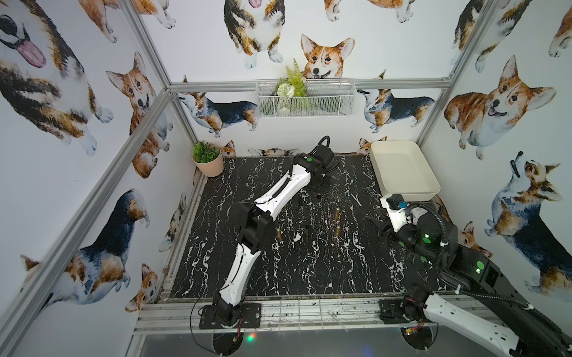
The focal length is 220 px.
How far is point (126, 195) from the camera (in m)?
0.702
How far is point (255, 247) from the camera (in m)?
0.580
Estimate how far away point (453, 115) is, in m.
0.963
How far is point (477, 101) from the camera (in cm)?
84.6
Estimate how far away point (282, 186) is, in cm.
60.6
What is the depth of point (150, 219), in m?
0.810
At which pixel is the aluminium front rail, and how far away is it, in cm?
(355, 315), 75.7 cm
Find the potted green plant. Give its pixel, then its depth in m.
(208, 156), 1.055 m
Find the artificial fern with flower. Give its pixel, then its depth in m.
(293, 86), 0.833 m
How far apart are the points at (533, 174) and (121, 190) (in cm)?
125.7
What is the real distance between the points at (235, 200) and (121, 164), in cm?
48.7
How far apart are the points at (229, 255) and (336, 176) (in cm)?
62.3
